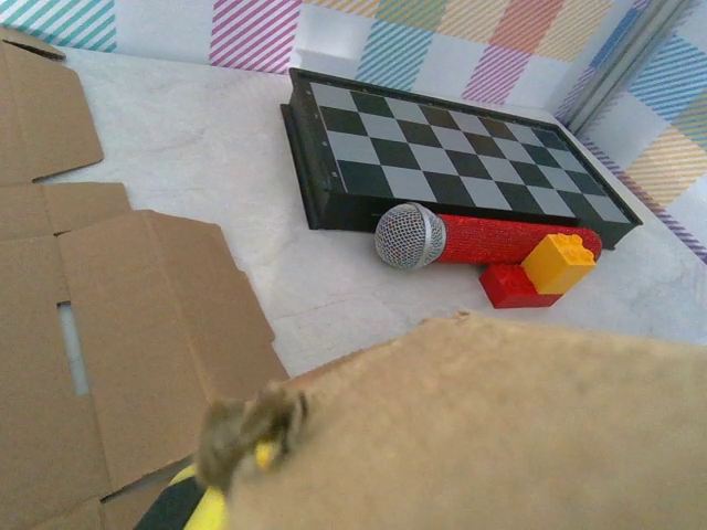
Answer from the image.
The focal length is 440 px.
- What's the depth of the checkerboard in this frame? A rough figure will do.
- 15 inches.
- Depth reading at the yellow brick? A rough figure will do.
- 13 inches.
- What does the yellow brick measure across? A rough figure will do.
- 2 inches.
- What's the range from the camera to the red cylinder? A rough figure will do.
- 14 inches.
